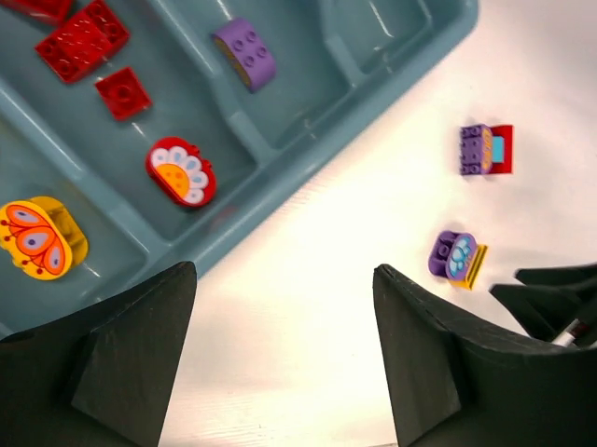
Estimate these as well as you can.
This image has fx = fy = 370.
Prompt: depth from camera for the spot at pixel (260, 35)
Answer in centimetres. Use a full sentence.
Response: The spot at pixel (260, 35) appears at a camera distance of 34.7 centimetres.

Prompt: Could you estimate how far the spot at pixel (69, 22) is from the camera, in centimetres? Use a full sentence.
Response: The spot at pixel (69, 22) is at a depth of 26.9 centimetres.

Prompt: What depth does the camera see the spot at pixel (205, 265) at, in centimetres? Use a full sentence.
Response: The spot at pixel (205, 265) sits 26.4 centimetres from the camera.

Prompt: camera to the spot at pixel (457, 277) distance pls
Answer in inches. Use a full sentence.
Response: The spot at pixel (457, 277) has a depth from the camera of 17.7 inches.

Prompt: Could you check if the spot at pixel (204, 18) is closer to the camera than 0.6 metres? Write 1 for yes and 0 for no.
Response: 1

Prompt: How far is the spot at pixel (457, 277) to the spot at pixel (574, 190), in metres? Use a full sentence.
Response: Going straight from the spot at pixel (457, 277) to the spot at pixel (574, 190) covers 0.303 metres.

